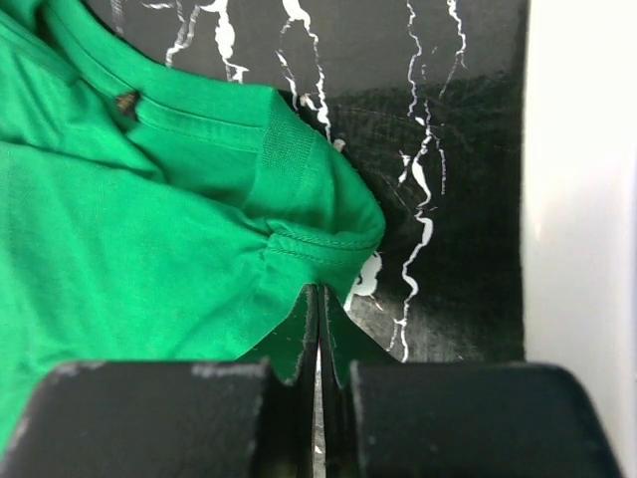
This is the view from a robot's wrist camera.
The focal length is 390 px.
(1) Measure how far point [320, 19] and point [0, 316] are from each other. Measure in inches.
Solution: roughly 9.9 inches
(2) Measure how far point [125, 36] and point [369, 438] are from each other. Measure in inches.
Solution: roughly 8.1 inches
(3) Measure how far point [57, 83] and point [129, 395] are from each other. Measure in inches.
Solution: roughly 7.9 inches
